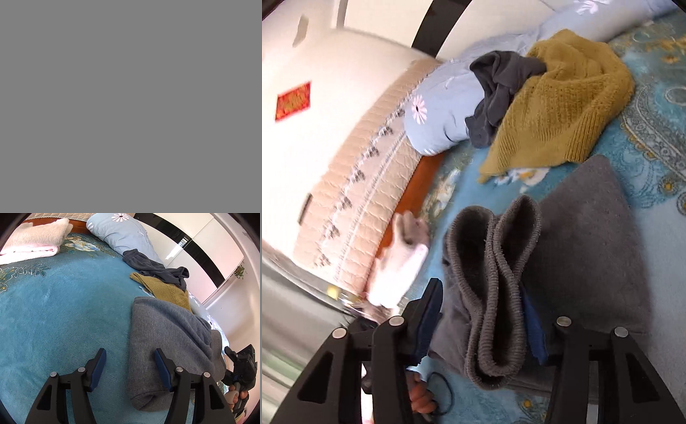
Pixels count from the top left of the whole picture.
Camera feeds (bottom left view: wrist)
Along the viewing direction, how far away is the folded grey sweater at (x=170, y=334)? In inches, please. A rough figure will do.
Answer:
6 inches from the camera.
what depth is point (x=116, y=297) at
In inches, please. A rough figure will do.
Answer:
Roughly 9 inches from the viewpoint.
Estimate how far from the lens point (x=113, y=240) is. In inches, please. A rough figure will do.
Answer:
I'd say 20 inches.
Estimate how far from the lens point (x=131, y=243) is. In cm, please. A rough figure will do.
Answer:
About 52 centimetres from the camera.
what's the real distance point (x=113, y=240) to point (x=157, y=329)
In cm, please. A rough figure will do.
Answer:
About 70 centimetres, straight-line.
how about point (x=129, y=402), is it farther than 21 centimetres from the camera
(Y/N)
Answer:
N
